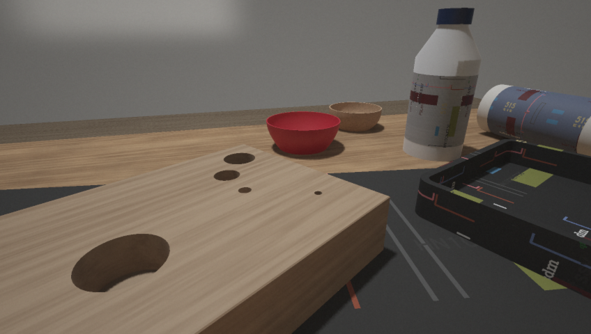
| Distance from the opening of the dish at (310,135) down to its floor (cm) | 2.6 |
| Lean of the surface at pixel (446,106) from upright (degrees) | 0 |
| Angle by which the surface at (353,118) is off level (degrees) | 84 |
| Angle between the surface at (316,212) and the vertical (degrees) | 90 |
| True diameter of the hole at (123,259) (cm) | 3.5 |
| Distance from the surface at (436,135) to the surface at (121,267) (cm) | 28.3 |
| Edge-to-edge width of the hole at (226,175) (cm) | 1.6 |
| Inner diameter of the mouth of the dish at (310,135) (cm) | 7.9 |
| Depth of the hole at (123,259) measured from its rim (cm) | 2.0 |
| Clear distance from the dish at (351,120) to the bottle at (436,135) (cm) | 5.5 |
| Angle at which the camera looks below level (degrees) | 23 |
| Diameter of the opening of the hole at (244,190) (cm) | 0.8 |
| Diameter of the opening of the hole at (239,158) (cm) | 2.3 |
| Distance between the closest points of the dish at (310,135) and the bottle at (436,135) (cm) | 7.0 |
